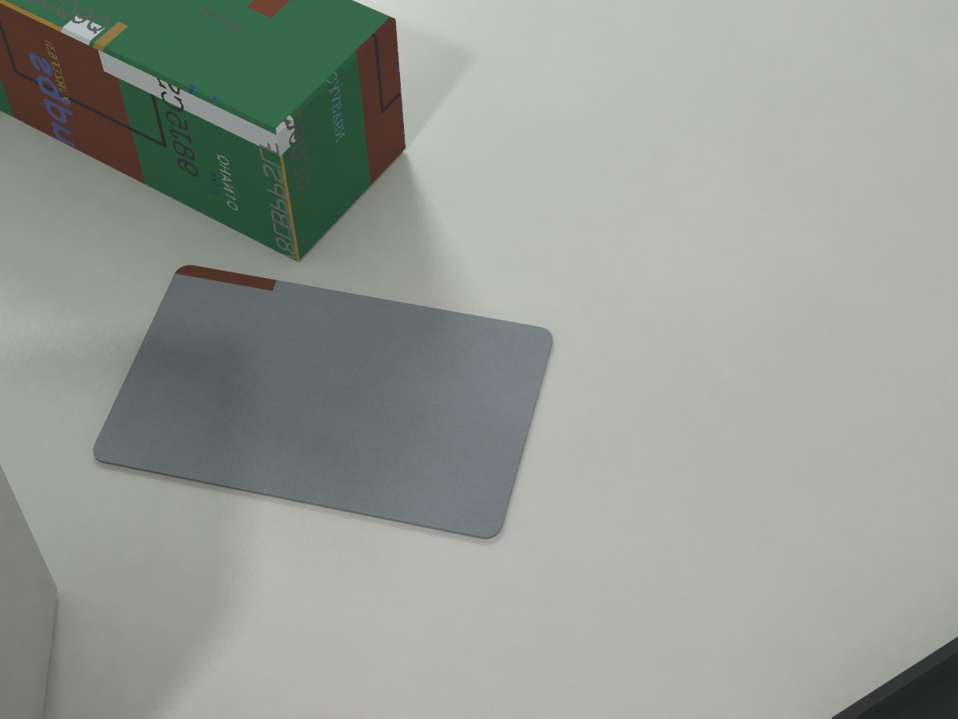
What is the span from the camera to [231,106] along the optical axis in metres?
0.333

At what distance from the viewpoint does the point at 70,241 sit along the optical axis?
1.200 ft

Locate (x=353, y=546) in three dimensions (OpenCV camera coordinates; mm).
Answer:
(-25, 37, 315)

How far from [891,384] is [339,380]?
4.56 inches

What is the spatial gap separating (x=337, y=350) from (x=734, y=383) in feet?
0.277

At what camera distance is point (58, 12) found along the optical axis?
35.2cm

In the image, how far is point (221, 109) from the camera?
0.333m

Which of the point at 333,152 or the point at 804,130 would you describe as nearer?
the point at 333,152

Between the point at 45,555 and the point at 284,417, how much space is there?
0.180 ft

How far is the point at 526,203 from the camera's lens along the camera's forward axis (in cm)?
37.0

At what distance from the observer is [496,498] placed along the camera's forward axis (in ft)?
1.052

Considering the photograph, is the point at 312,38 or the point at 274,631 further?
the point at 312,38

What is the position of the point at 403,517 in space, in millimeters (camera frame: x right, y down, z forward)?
(-15, 31, 318)

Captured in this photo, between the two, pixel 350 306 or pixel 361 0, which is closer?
pixel 350 306

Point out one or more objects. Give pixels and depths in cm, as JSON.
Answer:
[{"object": "card", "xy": [330, 400], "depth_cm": 33.6}]

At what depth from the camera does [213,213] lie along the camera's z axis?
0.366 meters

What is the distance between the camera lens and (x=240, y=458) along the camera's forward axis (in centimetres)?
32.8

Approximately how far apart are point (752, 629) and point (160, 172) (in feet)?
0.551
